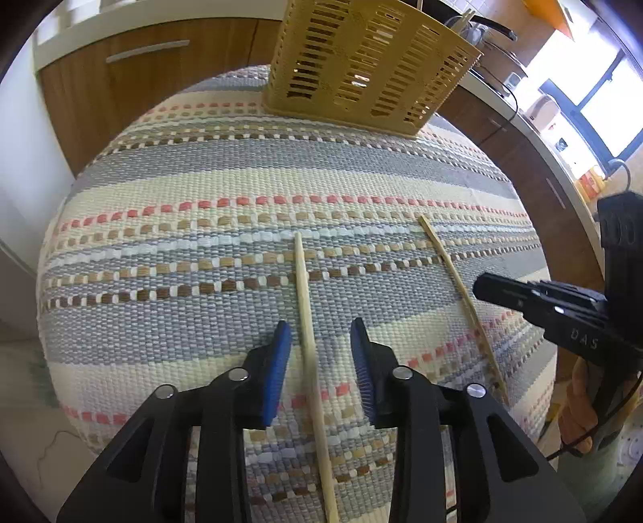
Between the point at <243, 273> and the point at <212, 114>, which is nearer the lens? Reply in plain English.

Of the point at <212, 114> and the point at <243, 273>, the one in front from the camera's view is the point at <243, 273>.

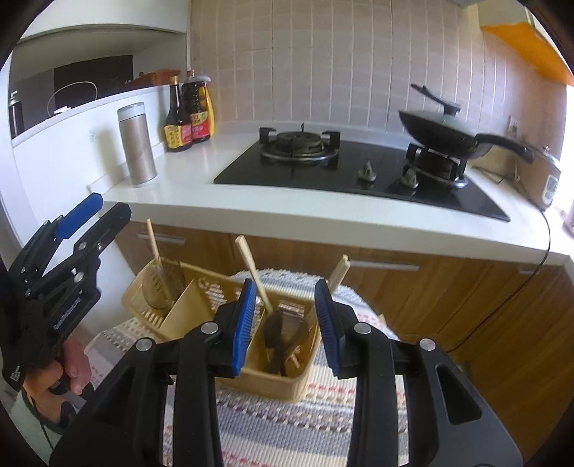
Between the point at <402, 133> and the point at <389, 322>, which is nearer the lens? Reply in plain English.

Of the point at <389, 322> and the point at <402, 133>, the one in front from the camera's view is the point at <389, 322>.

